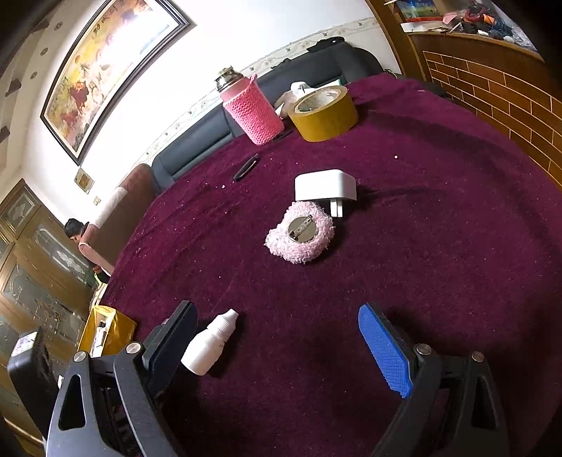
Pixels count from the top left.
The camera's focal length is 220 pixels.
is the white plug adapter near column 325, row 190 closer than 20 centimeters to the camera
yes

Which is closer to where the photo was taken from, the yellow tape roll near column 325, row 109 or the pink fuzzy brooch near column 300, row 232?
the pink fuzzy brooch

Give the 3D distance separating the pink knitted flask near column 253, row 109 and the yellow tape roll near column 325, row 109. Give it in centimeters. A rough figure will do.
16 centimeters

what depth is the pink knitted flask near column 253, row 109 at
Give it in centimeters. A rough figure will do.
35 centimeters

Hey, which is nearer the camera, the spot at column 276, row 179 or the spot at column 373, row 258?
the spot at column 373, row 258

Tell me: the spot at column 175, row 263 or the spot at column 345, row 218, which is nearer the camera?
the spot at column 345, row 218

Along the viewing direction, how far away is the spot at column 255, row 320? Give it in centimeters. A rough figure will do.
17 centimeters

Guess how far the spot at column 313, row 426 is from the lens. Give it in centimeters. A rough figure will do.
9 centimeters

